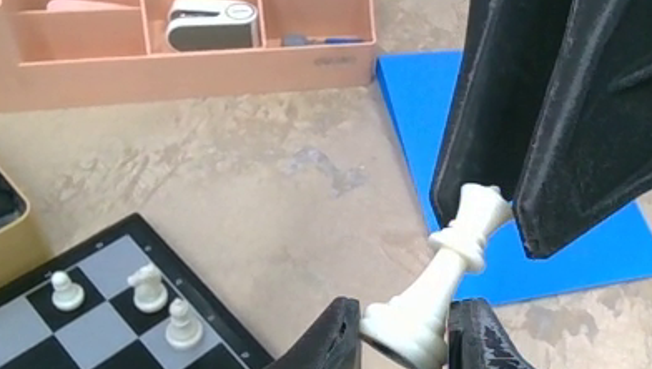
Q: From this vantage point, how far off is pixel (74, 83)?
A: Roughly 534 mm.
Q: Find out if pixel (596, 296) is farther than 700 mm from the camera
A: Nope.
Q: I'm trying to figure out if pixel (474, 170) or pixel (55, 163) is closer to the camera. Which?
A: Pixel (474, 170).
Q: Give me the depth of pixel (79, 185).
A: Roughly 505 mm.
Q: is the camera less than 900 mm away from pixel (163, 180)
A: Yep.
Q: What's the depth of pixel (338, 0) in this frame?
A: Roughly 570 mm.
